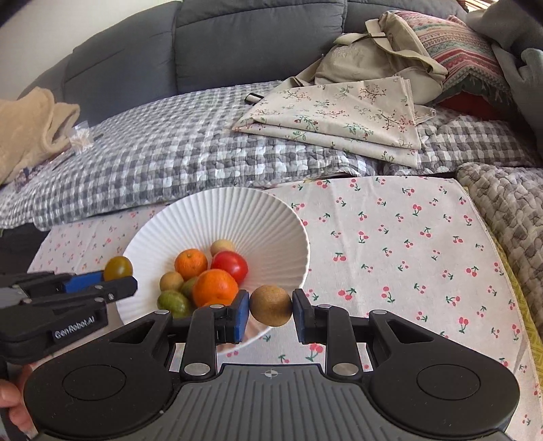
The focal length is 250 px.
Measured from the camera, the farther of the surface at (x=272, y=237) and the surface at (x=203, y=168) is the surface at (x=203, y=168).
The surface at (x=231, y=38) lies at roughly 0.612 meters from the camera.
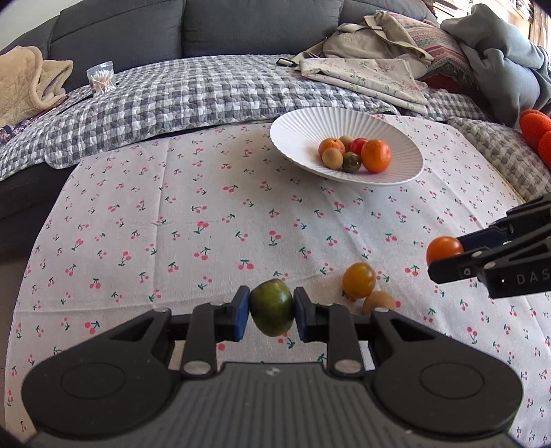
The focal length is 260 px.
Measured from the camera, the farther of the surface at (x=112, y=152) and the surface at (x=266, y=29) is the surface at (x=266, y=29).
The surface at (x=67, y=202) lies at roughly 0.287 meters from the camera.
